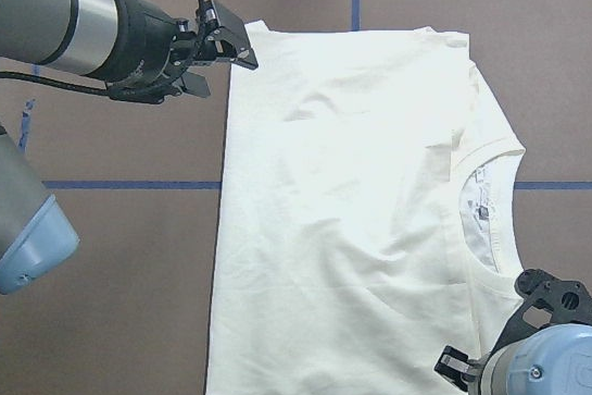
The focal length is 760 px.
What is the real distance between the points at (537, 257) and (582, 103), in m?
0.218
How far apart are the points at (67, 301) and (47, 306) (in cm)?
2.2
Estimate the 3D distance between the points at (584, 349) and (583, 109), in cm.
54.8
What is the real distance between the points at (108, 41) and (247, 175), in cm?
31.3
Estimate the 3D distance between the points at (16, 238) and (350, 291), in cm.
36.4
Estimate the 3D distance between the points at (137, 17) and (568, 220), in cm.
52.1
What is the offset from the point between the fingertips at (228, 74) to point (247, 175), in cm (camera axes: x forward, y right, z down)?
11.9, -0.1, 8.6
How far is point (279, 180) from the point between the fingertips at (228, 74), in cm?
15.0
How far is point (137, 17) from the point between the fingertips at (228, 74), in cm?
16.1
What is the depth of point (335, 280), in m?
0.838
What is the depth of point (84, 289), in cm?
85.1
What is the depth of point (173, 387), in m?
0.813
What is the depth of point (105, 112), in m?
0.931
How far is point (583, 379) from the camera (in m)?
0.466
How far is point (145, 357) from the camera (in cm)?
82.3
